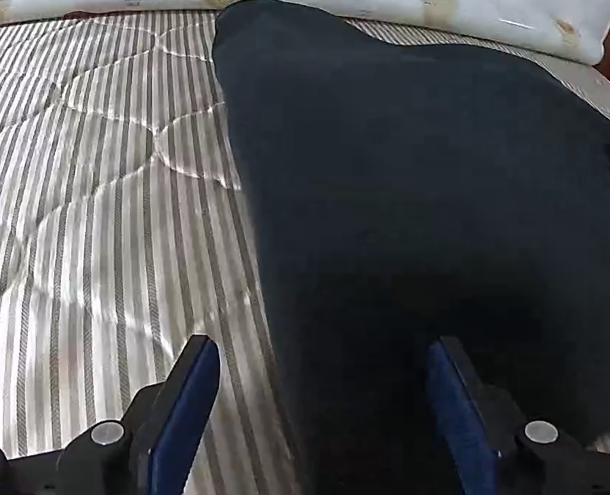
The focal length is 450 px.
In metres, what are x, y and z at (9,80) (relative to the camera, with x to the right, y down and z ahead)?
(-0.241, -0.131, 0.291)

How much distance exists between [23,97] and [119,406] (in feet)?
0.82

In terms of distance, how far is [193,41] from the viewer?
1.187ft

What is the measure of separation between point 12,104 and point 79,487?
0.32 metres

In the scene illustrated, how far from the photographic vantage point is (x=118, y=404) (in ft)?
0.54

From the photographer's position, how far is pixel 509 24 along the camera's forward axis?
0.48 meters

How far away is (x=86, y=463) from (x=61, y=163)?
0.744ft

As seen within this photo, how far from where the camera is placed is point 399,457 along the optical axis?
12.4cm

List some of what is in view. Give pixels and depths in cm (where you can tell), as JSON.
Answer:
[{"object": "grey-and-white striped quilted mattress", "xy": [1, 198], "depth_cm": 22.1}, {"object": "dark navy folded cloth garment", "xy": [449, 190]}]

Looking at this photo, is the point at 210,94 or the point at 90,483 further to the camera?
the point at 210,94

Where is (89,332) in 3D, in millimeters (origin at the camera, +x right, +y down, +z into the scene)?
(-96, 39, 183)

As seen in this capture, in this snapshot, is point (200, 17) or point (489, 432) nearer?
point (489, 432)

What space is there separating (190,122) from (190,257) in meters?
0.11

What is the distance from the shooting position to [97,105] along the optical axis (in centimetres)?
28.4

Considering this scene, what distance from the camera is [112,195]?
23.7 centimetres

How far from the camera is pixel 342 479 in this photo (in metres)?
0.12

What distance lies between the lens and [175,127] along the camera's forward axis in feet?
0.93

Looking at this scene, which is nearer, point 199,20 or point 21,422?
point 21,422
